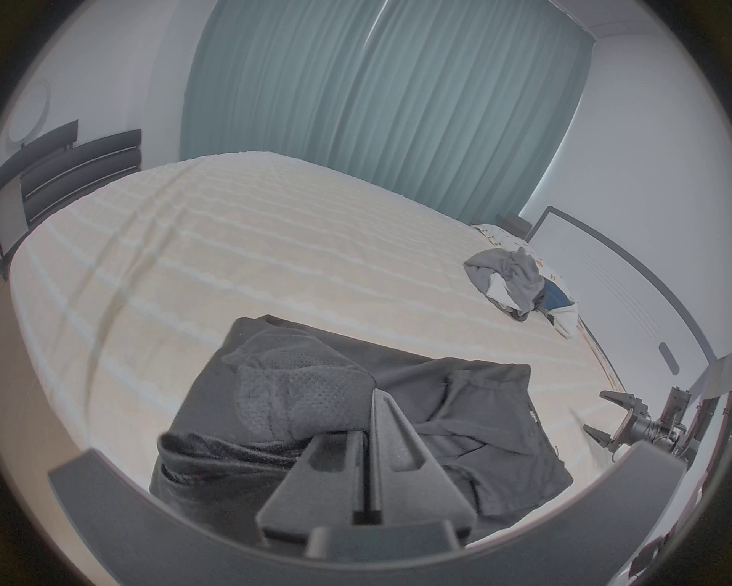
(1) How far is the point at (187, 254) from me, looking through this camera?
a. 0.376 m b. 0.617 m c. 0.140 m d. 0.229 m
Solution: d
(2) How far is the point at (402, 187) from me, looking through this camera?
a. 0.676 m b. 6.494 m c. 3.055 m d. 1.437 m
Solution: d
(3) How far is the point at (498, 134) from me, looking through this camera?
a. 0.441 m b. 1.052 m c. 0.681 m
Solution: b
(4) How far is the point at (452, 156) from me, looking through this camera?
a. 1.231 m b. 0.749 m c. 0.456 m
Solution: a
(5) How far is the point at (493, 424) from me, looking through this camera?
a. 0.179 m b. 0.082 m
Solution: a
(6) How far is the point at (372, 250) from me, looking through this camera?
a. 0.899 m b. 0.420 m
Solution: b
